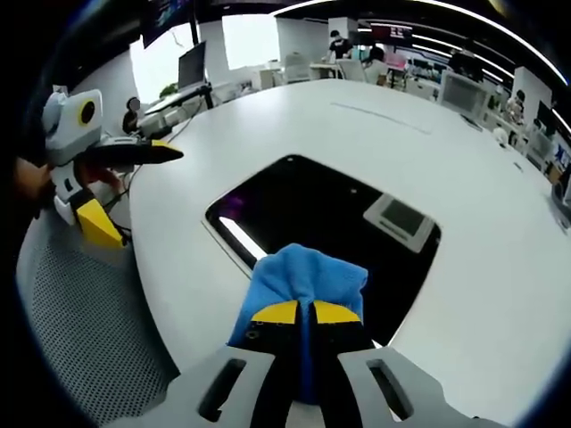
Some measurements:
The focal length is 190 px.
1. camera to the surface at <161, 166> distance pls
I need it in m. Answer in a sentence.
In camera coordinates, the surface at <161, 166> has a depth of 0.329 m.
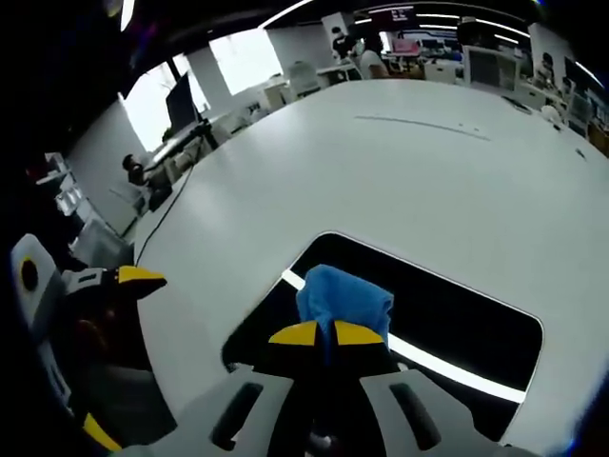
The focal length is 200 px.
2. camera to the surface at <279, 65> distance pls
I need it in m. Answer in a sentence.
In camera coordinates, the surface at <279, 65> has a depth of 3.741 m.
